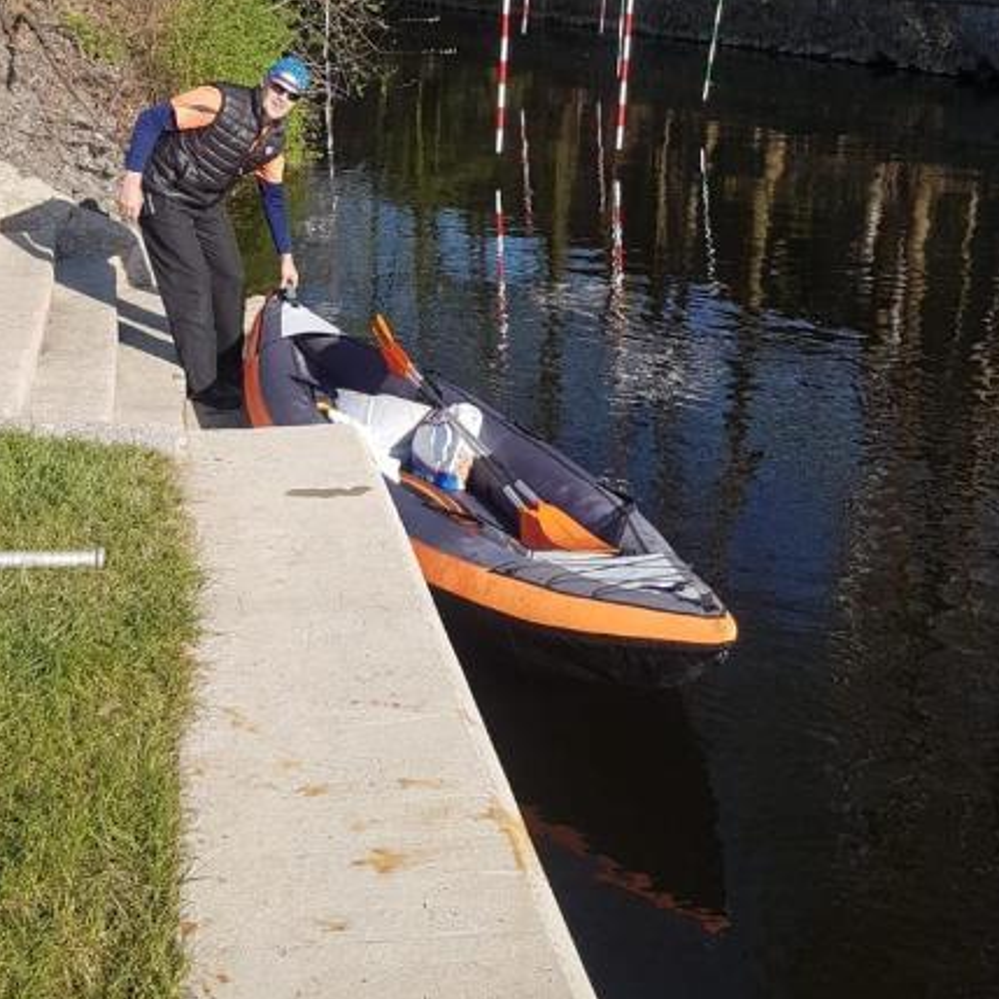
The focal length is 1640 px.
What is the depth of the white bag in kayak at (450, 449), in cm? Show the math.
Edge pixels: (453, 404), (453, 495)
Real size ≈ 36.5 cm
Size in the image = 495 − 404 = 91 px
Distance = focal length × real size / size in the image = 1640 × 36.5 / 91 = 657.8 cm
